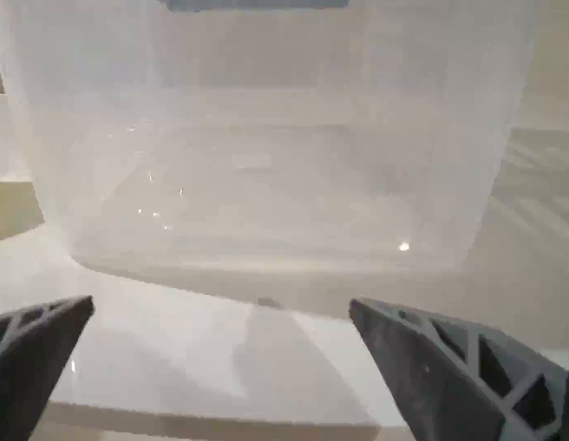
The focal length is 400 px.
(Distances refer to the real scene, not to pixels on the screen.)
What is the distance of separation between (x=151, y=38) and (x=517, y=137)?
19.70 inches

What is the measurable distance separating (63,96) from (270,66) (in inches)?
3.60

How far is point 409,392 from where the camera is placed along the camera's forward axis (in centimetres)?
8.9

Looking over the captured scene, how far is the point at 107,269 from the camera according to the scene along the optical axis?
0.652 feet

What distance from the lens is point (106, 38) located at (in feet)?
0.479

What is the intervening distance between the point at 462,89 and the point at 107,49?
148 mm

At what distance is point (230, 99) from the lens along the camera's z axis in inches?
6.43

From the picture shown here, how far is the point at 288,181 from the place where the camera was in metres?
0.186

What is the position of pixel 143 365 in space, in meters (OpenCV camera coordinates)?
(-0.052, 0.055, 0.144)

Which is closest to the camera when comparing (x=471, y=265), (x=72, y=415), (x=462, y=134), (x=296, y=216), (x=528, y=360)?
(x=528, y=360)

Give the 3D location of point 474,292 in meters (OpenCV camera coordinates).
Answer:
(0.093, 0.035, 0.200)

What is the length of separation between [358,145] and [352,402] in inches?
4.05

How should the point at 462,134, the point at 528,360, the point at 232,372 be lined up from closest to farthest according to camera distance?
the point at 528,360
the point at 232,372
the point at 462,134

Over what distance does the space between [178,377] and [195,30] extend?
0.132m

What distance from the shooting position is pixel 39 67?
5.87 inches

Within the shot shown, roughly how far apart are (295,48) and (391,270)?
0.122 meters

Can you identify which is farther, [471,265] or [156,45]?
[471,265]

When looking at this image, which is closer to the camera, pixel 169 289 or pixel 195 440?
pixel 195 440

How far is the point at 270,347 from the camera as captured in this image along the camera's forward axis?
15.9 centimetres

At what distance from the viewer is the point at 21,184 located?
0.300 meters

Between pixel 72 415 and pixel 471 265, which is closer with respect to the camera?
pixel 72 415

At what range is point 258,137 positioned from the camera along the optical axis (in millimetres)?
173

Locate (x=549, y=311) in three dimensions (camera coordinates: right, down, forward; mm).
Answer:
(126, 43, 188)
